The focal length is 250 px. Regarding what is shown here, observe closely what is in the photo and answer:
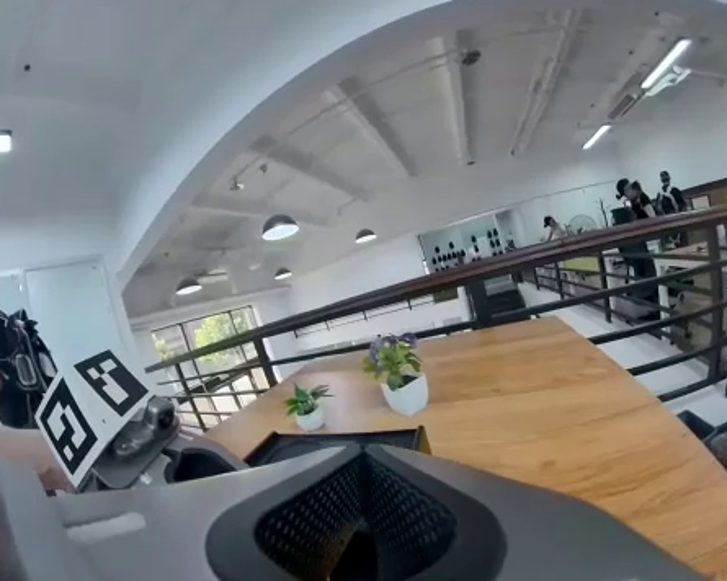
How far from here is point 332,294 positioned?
6508 mm

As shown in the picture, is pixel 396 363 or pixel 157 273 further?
pixel 157 273

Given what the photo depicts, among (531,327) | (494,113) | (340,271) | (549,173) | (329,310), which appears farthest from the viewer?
(340,271)

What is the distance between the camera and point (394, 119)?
3703 millimetres

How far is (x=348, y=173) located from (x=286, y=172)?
4.466 ft

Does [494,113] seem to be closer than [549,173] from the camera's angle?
Yes

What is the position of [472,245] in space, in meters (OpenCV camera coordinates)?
(2.828, -1.221, 6.131)

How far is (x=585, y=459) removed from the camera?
0.600ft

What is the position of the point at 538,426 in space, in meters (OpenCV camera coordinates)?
(0.251, 0.188, 0.272)

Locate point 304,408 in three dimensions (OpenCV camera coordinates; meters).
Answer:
(-0.123, 0.241, 0.463)

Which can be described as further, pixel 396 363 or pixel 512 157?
pixel 512 157

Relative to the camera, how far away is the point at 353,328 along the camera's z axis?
240.19 inches

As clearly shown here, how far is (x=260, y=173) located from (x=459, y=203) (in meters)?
4.20

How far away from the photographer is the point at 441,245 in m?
6.32

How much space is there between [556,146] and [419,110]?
10.417 feet

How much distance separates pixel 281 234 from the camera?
341.0cm

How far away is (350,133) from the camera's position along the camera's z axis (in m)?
3.70

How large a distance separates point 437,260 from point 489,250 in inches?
54.94

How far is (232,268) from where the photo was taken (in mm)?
5776

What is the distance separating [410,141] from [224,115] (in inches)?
150.88

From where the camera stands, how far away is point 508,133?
13.235ft

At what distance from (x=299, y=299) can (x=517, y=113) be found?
6.38 m

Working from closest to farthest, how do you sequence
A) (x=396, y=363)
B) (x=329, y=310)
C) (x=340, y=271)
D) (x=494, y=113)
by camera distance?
(x=396, y=363) < (x=329, y=310) < (x=494, y=113) < (x=340, y=271)
